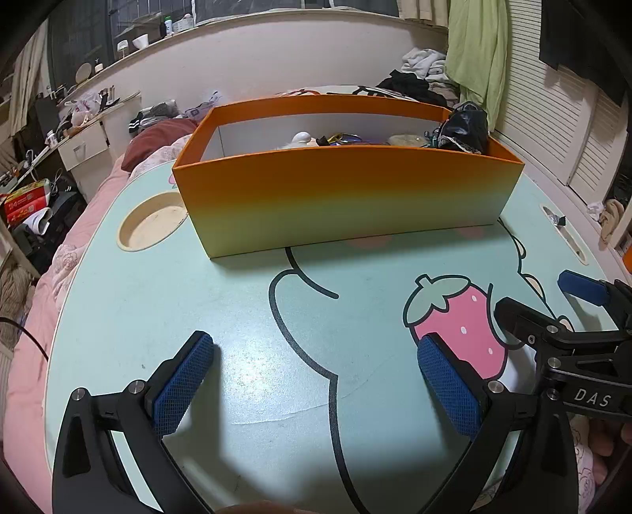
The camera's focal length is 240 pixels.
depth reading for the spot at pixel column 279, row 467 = 0.075 m
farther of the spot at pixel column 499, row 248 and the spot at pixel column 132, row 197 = The spot at pixel column 132, row 197
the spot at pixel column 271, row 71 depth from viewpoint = 0.991 m
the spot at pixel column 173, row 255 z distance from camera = 0.151 m
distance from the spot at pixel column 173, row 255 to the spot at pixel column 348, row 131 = 0.192 m
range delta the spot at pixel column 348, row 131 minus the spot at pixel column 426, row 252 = 0.059 m
